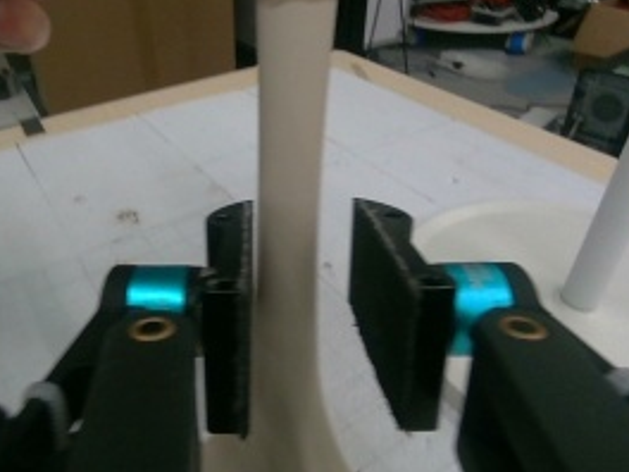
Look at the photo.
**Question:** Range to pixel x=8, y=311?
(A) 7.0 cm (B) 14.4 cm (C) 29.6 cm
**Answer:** C

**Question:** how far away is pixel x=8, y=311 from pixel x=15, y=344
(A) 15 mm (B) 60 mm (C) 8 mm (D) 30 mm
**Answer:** D

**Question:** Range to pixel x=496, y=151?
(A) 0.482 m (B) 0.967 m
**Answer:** A

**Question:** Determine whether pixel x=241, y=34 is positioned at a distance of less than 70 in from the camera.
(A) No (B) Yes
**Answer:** A

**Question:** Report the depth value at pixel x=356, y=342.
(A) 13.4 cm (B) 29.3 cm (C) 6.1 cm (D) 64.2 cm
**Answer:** B

